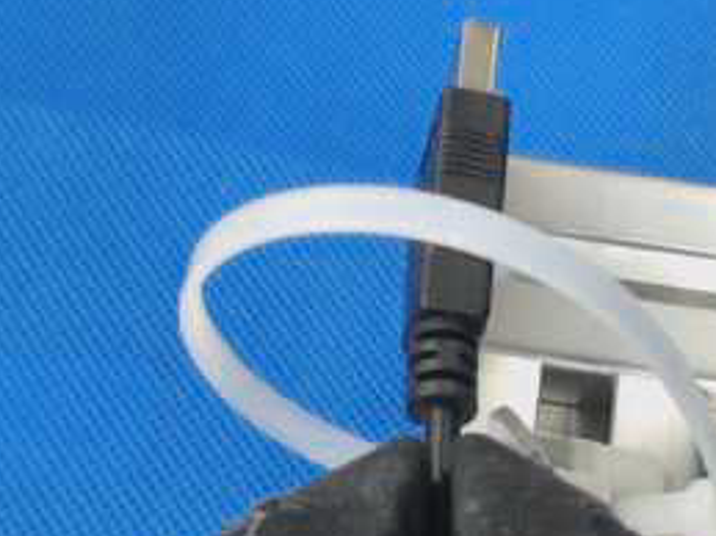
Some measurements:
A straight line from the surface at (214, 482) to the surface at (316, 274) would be 3 cm long.
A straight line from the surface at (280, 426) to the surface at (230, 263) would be 6 cm long.
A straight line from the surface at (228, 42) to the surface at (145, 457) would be 7 cm long.
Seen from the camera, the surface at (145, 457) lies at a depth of 23 cm.
